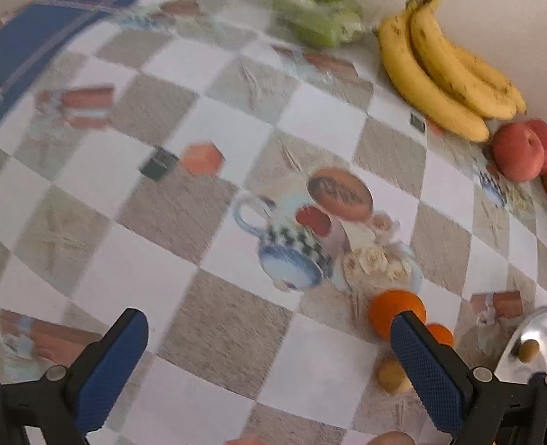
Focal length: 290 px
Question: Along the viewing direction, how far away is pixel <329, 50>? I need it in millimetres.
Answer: Along the camera's viewing axis, pixel <329, 50> is 277 mm out.

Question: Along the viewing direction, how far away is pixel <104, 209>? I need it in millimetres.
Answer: Along the camera's viewing axis, pixel <104, 209> is 173 mm out.

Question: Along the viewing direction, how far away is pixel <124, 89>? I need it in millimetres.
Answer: Along the camera's viewing axis, pixel <124, 89> is 206 mm out.

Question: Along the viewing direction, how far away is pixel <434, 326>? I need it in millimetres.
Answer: Along the camera's viewing axis, pixel <434, 326> is 160 mm out.

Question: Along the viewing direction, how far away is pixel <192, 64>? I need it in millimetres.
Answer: Along the camera's viewing axis, pixel <192, 64> is 225 mm out.

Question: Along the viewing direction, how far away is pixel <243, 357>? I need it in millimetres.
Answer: Along the camera's viewing axis, pixel <243, 357> is 159 mm out.

